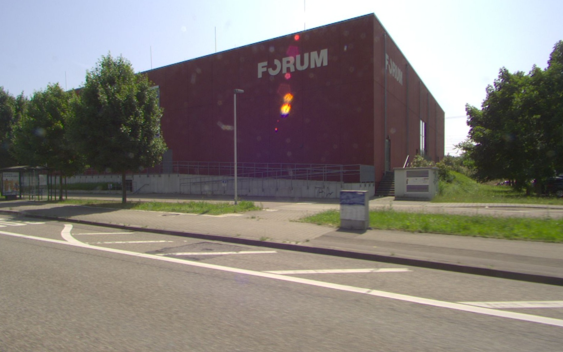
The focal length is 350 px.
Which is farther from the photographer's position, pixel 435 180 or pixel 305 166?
pixel 305 166

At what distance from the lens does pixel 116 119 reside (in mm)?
18518

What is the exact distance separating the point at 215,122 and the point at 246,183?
7.10 m

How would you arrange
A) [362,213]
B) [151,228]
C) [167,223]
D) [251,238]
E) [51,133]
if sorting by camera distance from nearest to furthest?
1. [251,238]
2. [362,213]
3. [151,228]
4. [167,223]
5. [51,133]

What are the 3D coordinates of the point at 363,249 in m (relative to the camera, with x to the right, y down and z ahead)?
(1.81, 1.59, 8.03)

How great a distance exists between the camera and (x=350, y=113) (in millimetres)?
25709

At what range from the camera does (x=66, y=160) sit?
2450cm

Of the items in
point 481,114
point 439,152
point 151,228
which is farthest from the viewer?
point 439,152

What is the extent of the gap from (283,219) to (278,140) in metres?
16.2

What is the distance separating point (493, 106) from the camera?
24874 mm

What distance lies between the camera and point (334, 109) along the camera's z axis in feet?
86.3

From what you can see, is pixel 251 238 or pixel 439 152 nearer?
pixel 251 238

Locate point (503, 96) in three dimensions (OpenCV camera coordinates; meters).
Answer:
(14.39, -4.99, 24.20)

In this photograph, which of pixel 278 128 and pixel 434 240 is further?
pixel 278 128

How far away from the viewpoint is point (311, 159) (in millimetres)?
27136

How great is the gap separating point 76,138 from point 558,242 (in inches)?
845

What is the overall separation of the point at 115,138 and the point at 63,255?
12.0m

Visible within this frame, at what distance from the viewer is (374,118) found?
81.8ft

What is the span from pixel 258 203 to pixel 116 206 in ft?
25.8

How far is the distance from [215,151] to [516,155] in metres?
22.3

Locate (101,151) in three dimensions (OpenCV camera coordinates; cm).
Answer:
(-961, -126, 1835)

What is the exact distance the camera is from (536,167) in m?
22.0

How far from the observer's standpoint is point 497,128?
2524 cm
